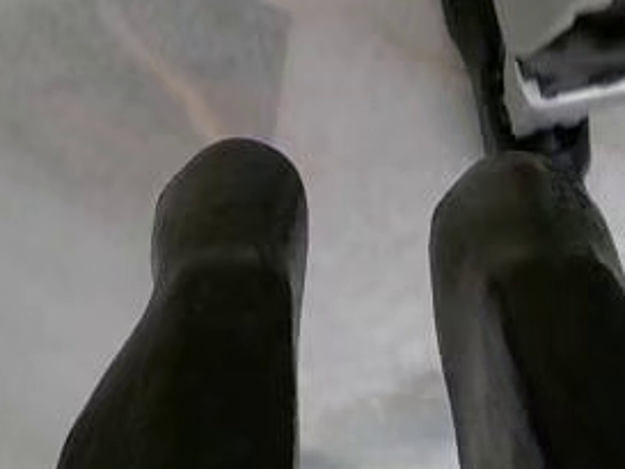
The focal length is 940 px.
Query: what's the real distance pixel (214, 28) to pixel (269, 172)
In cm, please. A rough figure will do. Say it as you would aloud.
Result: forty-nine centimetres
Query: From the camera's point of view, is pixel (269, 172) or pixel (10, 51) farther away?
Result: pixel (10, 51)
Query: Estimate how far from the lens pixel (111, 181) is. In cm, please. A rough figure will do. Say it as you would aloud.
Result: sixty centimetres
